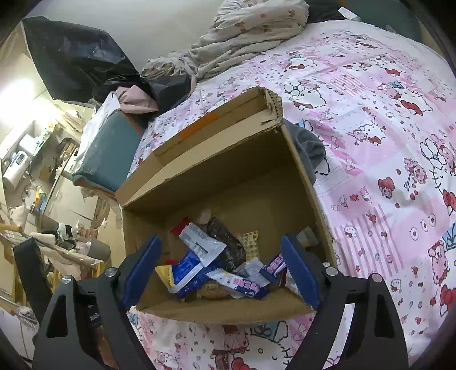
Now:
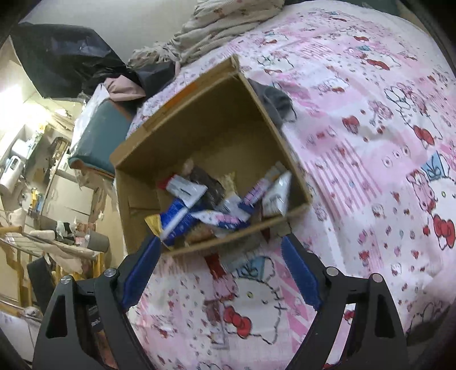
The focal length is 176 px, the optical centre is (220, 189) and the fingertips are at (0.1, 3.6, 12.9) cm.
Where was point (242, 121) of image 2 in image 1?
[272, 169]
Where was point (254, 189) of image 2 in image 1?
[279, 257]
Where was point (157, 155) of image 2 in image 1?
[170, 198]
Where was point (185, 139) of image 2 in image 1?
[203, 182]
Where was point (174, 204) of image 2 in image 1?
[187, 256]
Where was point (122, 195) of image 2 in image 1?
[129, 237]
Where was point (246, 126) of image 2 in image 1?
[275, 175]
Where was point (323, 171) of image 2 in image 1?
[352, 239]
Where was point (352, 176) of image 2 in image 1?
[379, 247]
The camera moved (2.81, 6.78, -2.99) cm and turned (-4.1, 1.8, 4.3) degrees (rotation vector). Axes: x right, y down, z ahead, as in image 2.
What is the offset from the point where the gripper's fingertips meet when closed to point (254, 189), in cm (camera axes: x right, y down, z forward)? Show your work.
Same point in image 1: (279, 257)
Lens distortion: too large to triangulate
Estimated depth: about 24.6 cm
Right of the camera = (x - centre x) * depth / focal length = (254 - 220) * 24.6 / 176 = 4.8 cm
Down from the camera = (y - centre y) * depth / focal length = (189 - 189) * 24.6 / 176 = 0.0 cm
From the fingertips = (right, down, depth) - fingertips = (4.8, 0.0, 24.6) - (0.1, 3.6, 12.9) = (4.7, -3.6, 11.7) cm
Is that point where the fingertips would close? no
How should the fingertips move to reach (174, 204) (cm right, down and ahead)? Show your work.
Same point in image 1: (187, 256)
Lens distortion: too large to triangulate
Estimated depth: about 30.5 cm
Right of the camera: about -8.3 cm
Down from the camera: about 2.6 cm
From the fingertips = (right, down, depth) - fingertips = (-8.3, 2.6, 30.5) - (0.1, 3.6, 12.9) = (-8.4, -1.0, 17.6) cm
Is that point where the fingertips would close? no
